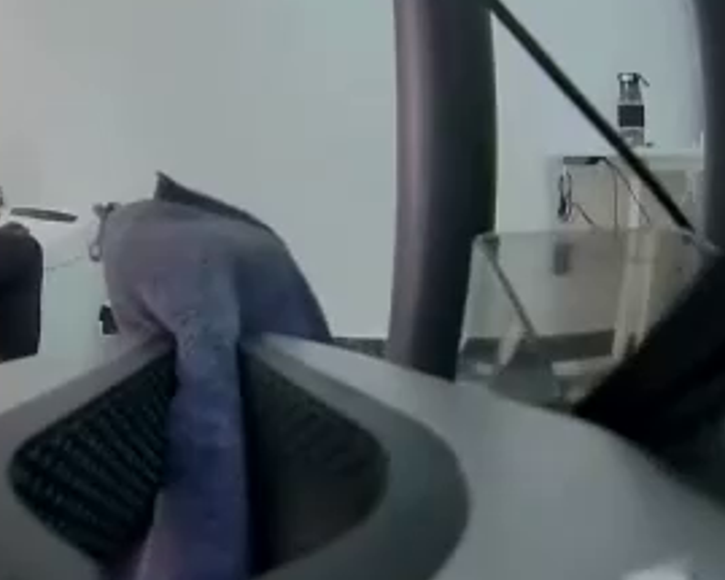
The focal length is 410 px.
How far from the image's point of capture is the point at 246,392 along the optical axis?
109 mm

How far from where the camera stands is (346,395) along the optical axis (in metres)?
0.092

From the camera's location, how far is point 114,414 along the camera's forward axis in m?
0.081

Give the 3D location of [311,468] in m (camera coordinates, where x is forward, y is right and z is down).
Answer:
(0.099, -0.010, 0.042)

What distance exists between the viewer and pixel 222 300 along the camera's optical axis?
10.6 centimetres

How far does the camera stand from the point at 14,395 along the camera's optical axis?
66 mm

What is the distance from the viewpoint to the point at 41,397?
68 mm

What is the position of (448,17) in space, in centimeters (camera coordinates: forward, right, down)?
(16.2, 4.7, -11.6)

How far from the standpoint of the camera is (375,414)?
8.9cm

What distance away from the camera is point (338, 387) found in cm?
9.3

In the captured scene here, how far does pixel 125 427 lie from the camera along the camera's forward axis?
8.5cm
